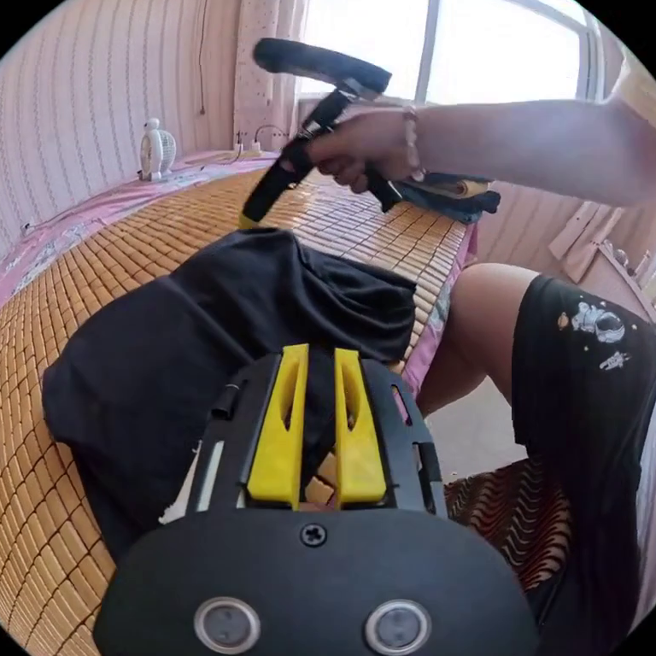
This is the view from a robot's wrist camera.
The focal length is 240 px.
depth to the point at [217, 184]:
74.6 cm
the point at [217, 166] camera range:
101.1 cm
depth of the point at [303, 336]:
26.8 cm
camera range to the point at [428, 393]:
54.1 cm
